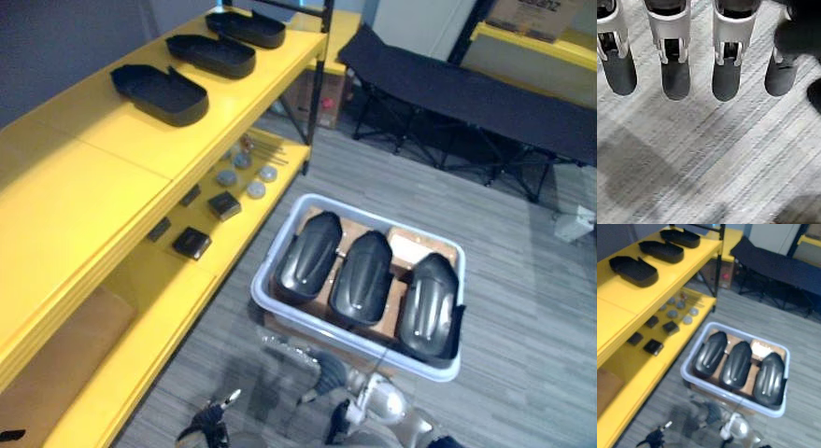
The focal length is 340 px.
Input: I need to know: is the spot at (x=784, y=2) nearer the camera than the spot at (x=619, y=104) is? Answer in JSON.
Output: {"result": true}
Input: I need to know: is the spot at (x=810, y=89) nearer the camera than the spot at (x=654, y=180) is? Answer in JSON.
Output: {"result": true}
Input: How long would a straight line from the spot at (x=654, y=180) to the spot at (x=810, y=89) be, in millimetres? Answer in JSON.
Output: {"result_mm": 495}
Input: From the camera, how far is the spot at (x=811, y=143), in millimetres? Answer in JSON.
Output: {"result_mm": 613}
